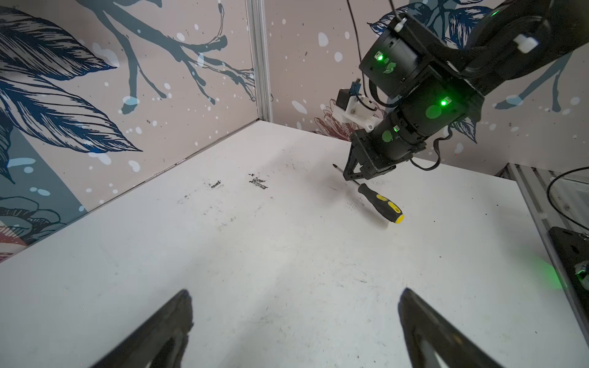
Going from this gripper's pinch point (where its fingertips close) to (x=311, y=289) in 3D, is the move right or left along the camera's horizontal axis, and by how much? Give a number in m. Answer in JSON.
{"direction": "right", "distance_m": 0.024}

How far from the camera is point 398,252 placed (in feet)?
1.028

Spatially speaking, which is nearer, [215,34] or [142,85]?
[142,85]

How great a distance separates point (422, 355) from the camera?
7.9 centimetres

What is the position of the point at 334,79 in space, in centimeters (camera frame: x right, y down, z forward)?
(12.1, -27.6, 61.0)

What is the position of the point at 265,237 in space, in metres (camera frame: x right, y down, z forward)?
(-0.045, 0.088, 0.339)

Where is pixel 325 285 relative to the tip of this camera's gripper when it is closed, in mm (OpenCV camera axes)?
(44, 81, 182)

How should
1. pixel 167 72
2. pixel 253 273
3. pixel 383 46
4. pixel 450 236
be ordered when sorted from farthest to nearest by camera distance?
1. pixel 167 72
2. pixel 450 236
3. pixel 253 273
4. pixel 383 46

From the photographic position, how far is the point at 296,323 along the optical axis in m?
0.242

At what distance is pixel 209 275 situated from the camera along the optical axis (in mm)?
289

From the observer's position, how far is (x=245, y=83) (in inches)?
27.43

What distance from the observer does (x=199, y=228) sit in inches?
14.03

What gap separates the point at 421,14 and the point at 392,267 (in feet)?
1.636

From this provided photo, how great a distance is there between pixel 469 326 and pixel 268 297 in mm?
236

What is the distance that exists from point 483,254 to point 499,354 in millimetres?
132

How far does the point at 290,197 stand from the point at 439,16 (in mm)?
478

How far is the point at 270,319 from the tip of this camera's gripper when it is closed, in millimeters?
185

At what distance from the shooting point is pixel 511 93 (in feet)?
1.449

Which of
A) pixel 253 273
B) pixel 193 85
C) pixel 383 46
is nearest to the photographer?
pixel 383 46

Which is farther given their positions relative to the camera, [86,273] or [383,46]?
[86,273]

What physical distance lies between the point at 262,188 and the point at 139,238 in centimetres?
22.5

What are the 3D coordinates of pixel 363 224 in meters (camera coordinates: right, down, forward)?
(0.121, 0.073, 0.356)

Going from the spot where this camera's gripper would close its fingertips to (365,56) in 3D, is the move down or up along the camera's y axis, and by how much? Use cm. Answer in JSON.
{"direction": "up", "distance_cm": 18.7}

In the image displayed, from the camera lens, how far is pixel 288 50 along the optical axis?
64.0cm

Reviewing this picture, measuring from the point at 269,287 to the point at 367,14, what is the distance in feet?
1.924

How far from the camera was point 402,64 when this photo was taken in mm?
228
